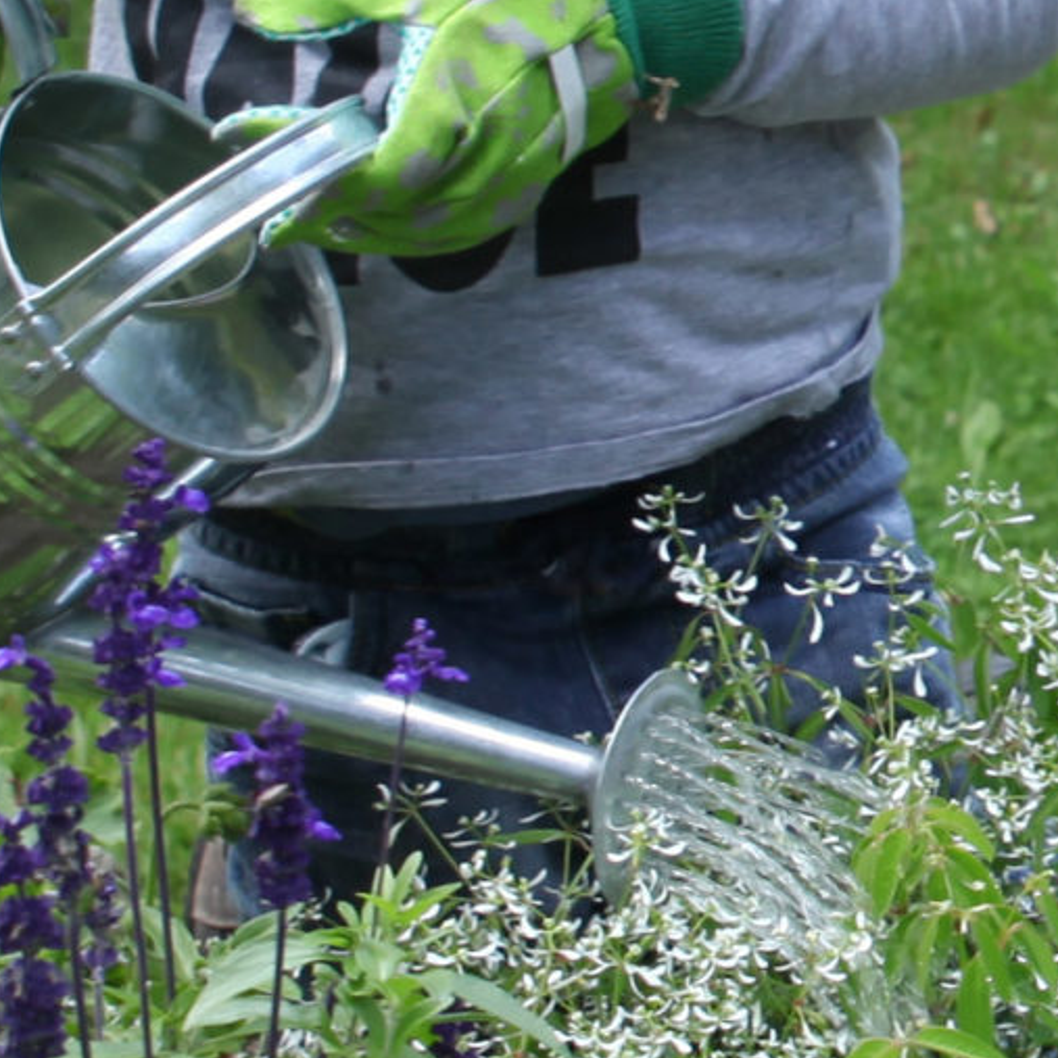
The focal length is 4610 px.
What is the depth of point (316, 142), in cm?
117.5
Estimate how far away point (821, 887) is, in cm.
128.4
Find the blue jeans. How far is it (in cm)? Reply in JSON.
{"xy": [585, 608], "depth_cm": 144.2}
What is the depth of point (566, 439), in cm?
138.0
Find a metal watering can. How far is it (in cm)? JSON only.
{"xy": [9, 359], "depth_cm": 118.7}
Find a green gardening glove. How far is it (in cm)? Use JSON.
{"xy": [506, 53], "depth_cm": 120.6}
